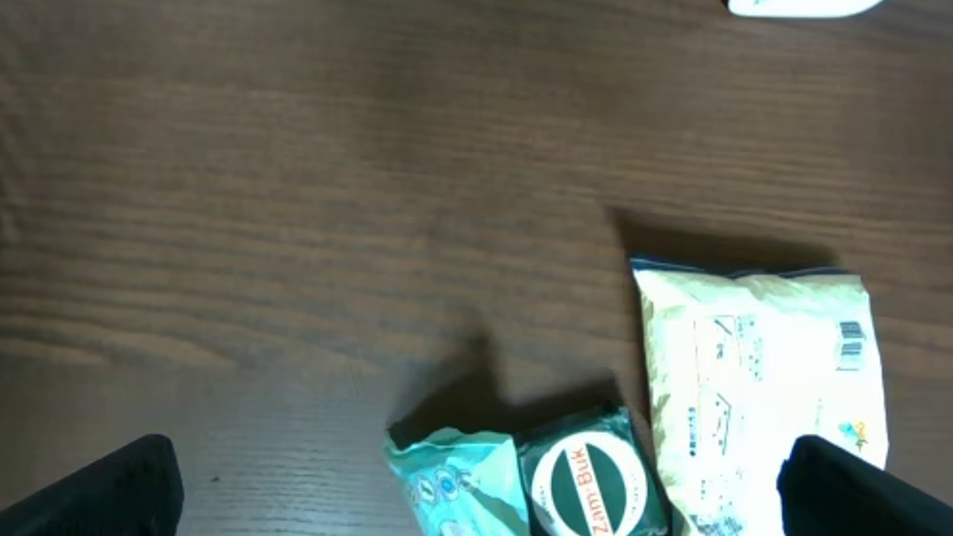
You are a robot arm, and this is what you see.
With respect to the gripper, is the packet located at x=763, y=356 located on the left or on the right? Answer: right
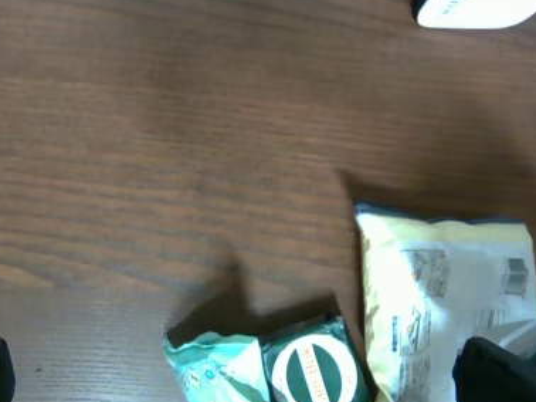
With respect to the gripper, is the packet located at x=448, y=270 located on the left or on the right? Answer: right
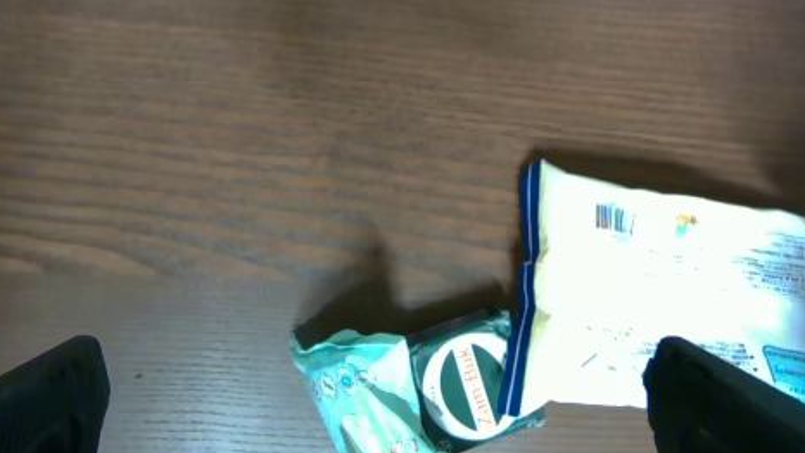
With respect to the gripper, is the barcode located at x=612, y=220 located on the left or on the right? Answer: right
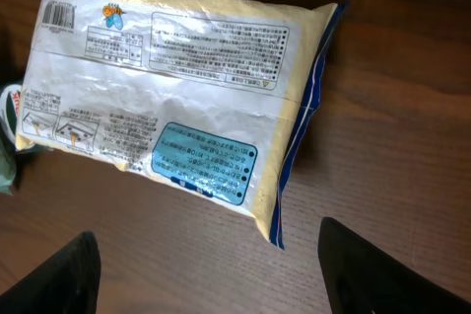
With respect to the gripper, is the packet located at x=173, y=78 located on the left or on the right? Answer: left
